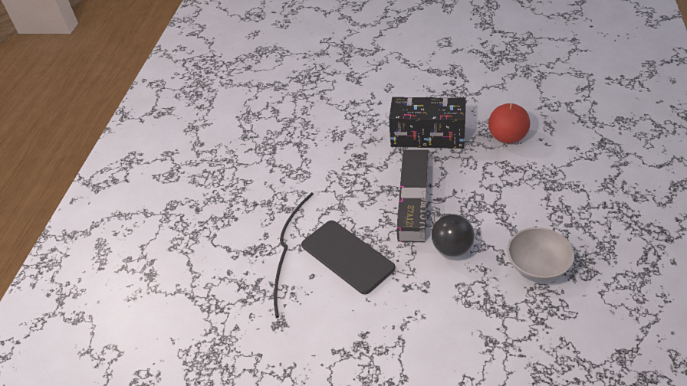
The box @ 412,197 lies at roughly 110 centimeters from the camera.
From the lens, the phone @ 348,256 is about 106 centimeters away.
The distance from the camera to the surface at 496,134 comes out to 120 centimeters.
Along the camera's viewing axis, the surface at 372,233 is 111 centimeters out.
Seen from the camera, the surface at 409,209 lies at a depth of 108 centimeters.
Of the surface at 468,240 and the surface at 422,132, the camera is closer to the surface at 468,240.
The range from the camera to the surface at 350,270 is 104 centimeters.
